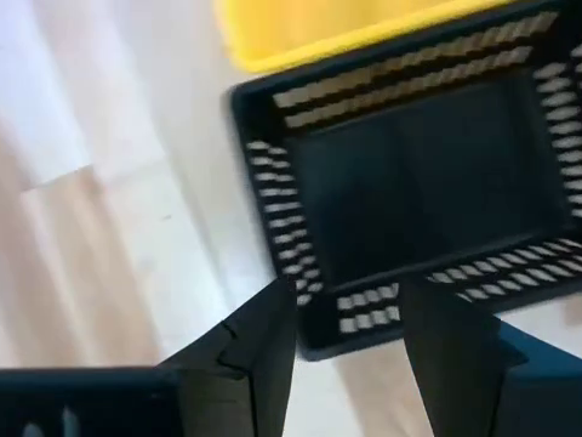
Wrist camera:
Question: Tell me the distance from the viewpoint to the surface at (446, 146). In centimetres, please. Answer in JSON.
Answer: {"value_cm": 20}

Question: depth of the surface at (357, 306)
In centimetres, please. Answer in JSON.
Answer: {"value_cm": 18}

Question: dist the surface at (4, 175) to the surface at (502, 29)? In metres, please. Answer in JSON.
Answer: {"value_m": 0.26}

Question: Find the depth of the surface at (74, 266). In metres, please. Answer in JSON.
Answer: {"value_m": 0.22}

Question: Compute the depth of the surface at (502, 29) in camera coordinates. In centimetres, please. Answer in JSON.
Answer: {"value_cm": 16}

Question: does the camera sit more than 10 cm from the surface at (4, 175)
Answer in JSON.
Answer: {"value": true}

